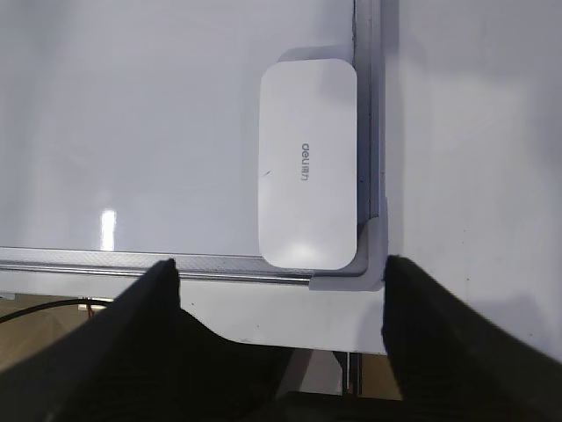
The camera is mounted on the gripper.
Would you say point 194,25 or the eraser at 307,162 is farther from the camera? Point 194,25 lies farther out.
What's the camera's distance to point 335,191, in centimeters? Estimated at 26.4 centimeters.
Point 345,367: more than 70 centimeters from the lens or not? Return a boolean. False
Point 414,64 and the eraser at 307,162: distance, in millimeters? 108 millimeters or so.
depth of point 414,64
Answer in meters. It's 0.300 meters away.
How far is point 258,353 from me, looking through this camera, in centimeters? Estimated at 31.4 centimeters.
